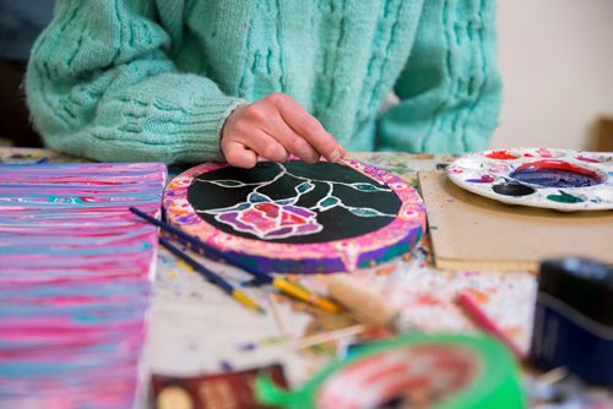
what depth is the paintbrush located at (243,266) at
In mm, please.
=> 717 mm.
